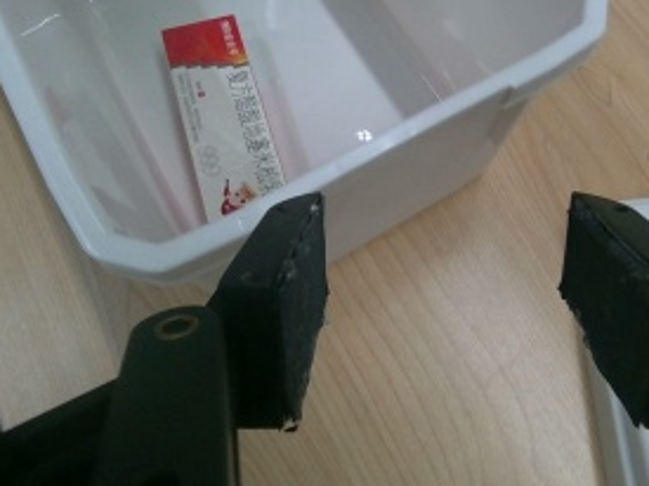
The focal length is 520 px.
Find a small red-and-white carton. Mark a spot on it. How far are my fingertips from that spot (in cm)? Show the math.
Where the fingertips would meet: pixel (443, 232), depth ≈ 11.2 cm
Small red-and-white carton: pixel (225, 114), depth ≈ 25.5 cm
Ahead = object depth − fingertip depth = 25.5 − 11.2 = 14.3 cm
Right of the fingertips ≈ -9.7 cm
Down from the fingertips ≈ -5.0 cm
Total distance = √(ahead² + right² + down²) = √(14.3² + (-9.7)² + (-5.0)²) = 18.0 cm
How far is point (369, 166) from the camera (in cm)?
14.7
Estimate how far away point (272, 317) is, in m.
0.072
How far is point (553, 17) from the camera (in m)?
0.191
